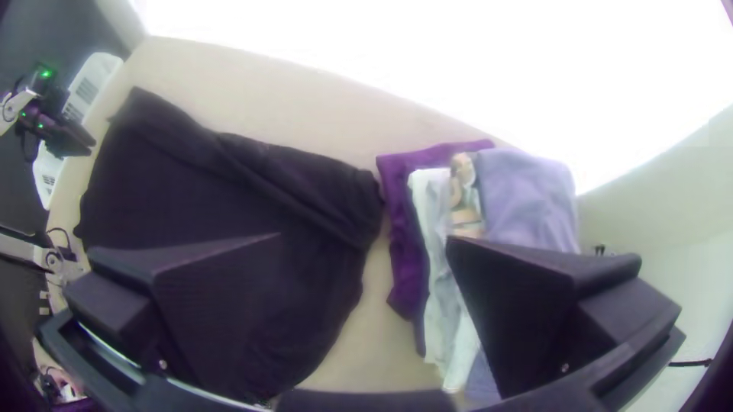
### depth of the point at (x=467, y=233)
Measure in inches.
It's roughly 10.3 inches from the lens.

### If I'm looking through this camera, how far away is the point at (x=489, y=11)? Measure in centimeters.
Somewhere near 36.5 centimeters.

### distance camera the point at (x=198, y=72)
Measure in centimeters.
That's 47.9 centimeters.

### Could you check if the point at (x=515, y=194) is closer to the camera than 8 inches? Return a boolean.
False

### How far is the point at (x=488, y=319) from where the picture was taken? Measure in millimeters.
Around 69 millimeters.

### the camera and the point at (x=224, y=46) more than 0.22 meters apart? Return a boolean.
True

